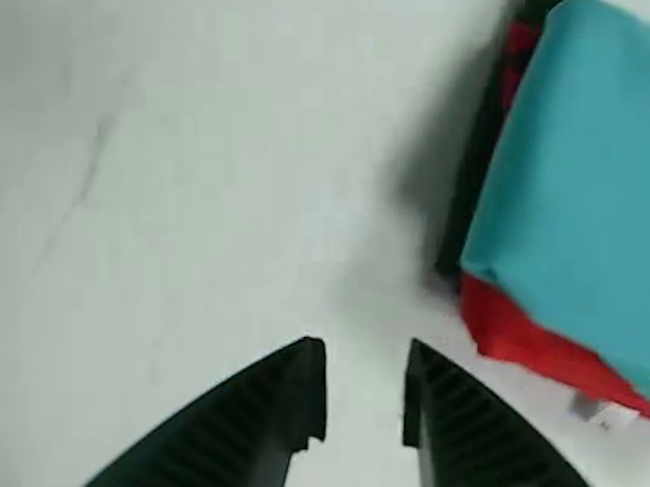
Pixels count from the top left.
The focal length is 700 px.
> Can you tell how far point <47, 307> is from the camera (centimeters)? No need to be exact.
29 centimeters
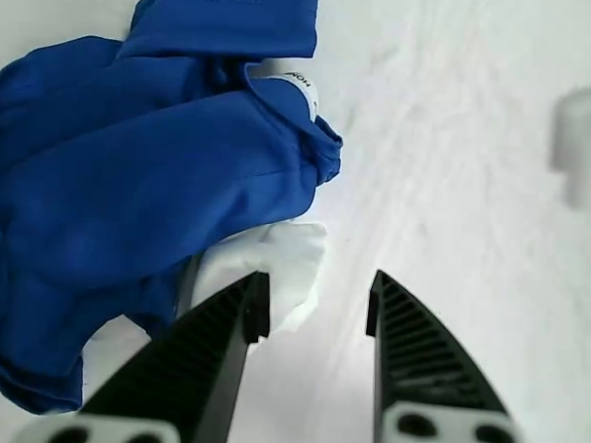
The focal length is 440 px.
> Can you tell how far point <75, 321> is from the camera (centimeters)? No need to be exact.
20 centimeters
